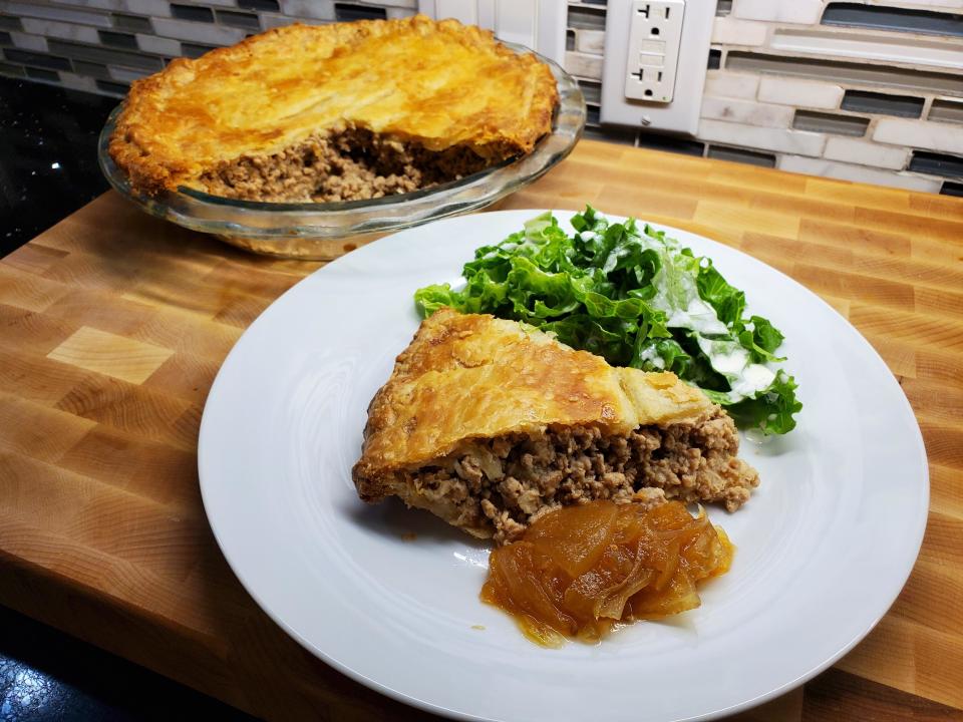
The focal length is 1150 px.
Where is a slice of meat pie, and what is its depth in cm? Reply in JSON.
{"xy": [536, 429], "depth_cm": 41.5}
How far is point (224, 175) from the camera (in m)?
0.580
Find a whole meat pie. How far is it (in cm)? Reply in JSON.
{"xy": [333, 112], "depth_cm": 61.0}
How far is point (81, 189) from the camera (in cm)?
69.6
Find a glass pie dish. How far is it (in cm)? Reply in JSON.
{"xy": [354, 216], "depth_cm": 51.8}
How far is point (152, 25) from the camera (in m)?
0.811
